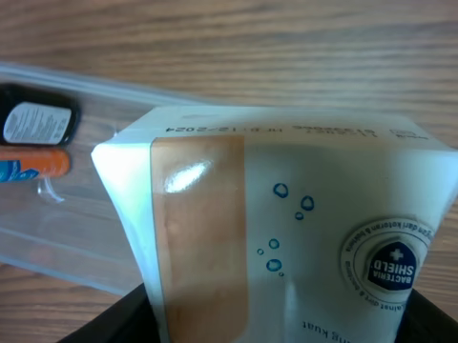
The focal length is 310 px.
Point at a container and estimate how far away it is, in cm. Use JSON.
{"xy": [47, 228], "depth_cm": 32.0}
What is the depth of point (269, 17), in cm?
27.4
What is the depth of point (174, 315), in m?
0.076
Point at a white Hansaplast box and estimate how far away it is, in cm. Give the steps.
Location: (281, 203)
Edge pixels: (123, 224), (439, 224)
Size in pixels = 439 - 123 = 316 px
Real size ≈ 7.0 cm
Depth = focal length · real size / size in pixels = 310 · 7.0 / 316 = 6.9 cm
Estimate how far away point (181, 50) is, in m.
0.287
